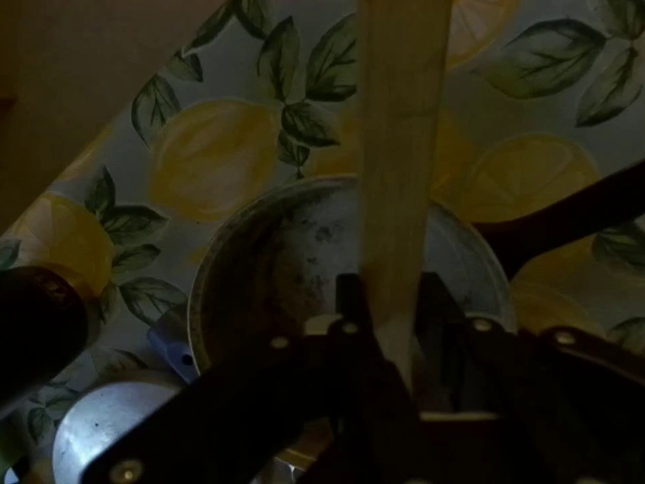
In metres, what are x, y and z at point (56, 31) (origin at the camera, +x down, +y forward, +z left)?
(-0.478, 1.100, 0.606)

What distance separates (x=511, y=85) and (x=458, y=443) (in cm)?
22.8

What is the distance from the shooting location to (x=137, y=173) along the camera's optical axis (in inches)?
12.32

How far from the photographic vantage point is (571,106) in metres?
0.266

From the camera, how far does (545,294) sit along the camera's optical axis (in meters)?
0.288

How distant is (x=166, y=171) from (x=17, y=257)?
13.2 centimetres

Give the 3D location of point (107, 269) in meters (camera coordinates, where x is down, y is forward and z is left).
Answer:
(0.019, 0.331, 0.147)

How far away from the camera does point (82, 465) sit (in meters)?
0.338

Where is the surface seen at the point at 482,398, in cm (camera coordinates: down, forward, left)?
(3.4, 10.8, -3.4)

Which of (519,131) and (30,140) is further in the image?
(30,140)

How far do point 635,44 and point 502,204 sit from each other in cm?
10.0

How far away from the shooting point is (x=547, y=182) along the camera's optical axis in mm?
276

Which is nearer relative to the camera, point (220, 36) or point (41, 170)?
point (220, 36)

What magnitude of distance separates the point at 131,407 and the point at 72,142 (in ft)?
3.299

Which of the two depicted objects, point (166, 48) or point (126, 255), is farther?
point (166, 48)

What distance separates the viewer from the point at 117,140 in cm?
31.1

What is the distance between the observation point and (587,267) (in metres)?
0.281

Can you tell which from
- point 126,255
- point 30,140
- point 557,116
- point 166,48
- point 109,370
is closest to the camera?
point 557,116

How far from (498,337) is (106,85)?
1179 mm

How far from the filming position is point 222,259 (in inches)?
10.67

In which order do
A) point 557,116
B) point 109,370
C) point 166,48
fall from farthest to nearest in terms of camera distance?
point 166,48 → point 109,370 → point 557,116

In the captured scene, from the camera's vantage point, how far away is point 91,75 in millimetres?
1105

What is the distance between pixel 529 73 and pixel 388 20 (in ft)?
0.602
